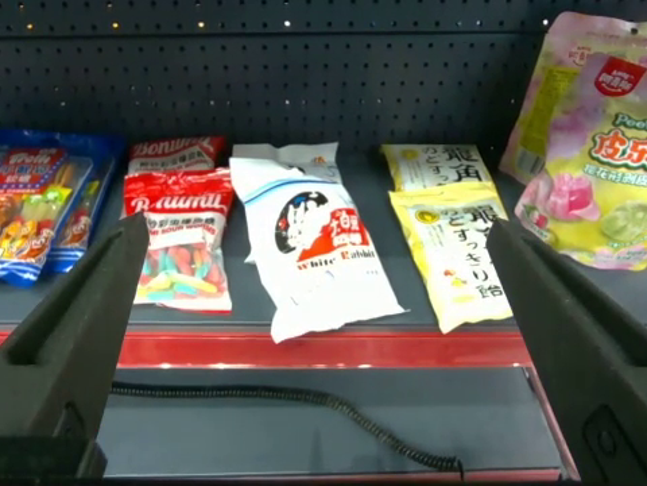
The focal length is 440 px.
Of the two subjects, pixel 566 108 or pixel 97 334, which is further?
pixel 566 108

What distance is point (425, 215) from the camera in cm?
47.6

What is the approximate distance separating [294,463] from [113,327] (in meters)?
0.613

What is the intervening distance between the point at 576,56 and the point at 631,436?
0.473 meters

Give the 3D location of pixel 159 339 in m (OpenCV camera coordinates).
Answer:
(-0.145, 0.085, 0.378)

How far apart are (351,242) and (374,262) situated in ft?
0.096

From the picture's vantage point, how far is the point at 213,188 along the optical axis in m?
0.463

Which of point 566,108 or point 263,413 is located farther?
point 263,413

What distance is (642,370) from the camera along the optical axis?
8.4 centimetres

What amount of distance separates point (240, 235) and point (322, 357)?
0.501 ft

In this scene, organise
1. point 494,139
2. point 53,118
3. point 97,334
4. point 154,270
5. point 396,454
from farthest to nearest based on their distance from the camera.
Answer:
point 396,454
point 494,139
point 53,118
point 154,270
point 97,334

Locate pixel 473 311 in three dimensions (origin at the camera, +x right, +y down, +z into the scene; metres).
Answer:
(0.132, 0.061, 0.406)

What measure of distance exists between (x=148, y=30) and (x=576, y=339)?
0.490 metres

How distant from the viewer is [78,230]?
43.6 cm

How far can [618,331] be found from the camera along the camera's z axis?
94mm

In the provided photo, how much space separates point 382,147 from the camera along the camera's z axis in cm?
56.5

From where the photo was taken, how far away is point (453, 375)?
75.4cm

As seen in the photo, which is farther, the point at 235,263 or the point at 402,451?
the point at 402,451

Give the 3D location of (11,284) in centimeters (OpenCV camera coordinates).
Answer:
(-29.5, 3.9, 39.5)

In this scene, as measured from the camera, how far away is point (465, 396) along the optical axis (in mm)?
731

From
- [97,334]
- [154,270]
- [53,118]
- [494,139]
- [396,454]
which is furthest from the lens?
[396,454]

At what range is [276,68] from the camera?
493mm

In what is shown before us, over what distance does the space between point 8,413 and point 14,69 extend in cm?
54.3
